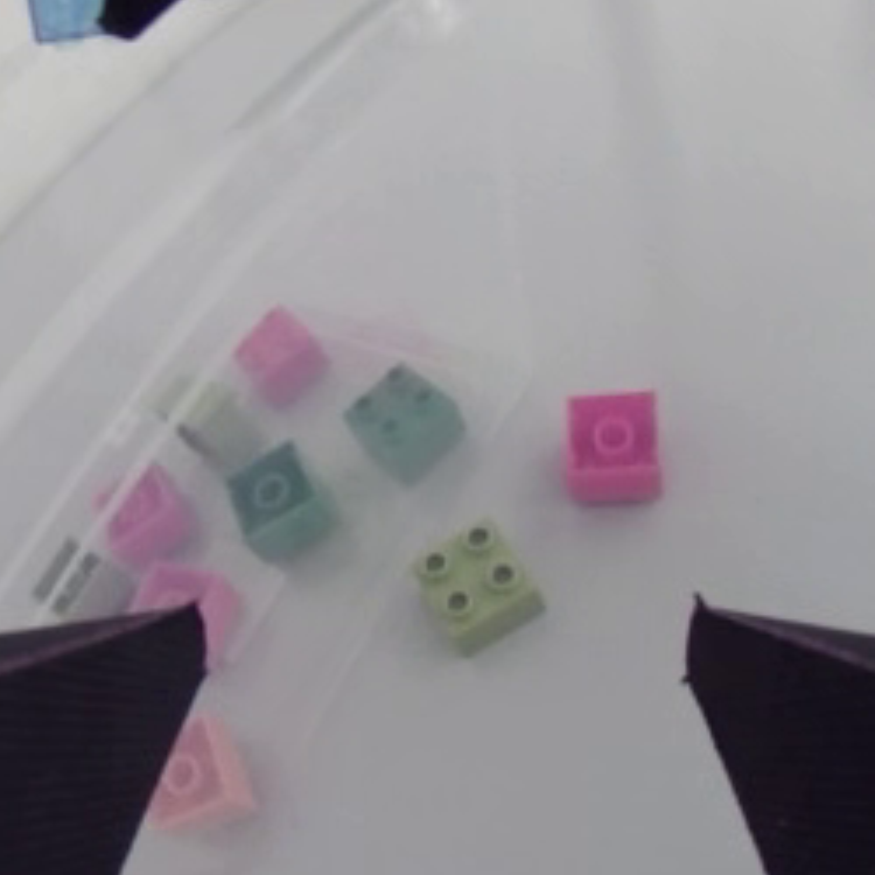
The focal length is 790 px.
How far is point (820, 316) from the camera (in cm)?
28.7
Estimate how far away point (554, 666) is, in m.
0.240
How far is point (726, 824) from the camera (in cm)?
19.6
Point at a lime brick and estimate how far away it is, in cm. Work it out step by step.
Pixel: (481, 589)
Edge pixels: (446, 544), (502, 633)
Apparent size = √((502 - 446)² + (633 - 544)²) = 105 px
Real size ≈ 3.4 cm
Depth = focal length · real size / apparent size = 790 · 3.4 / 105 = 25.6 cm
